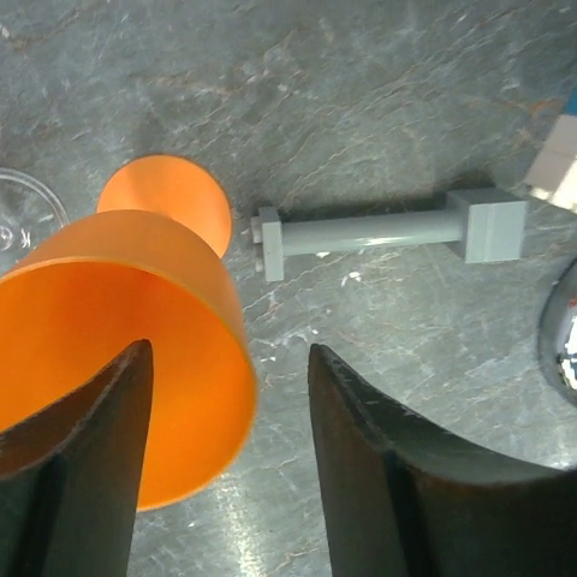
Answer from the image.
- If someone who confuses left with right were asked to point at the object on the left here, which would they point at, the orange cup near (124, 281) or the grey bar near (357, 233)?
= the grey bar
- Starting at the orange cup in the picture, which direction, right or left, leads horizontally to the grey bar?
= right
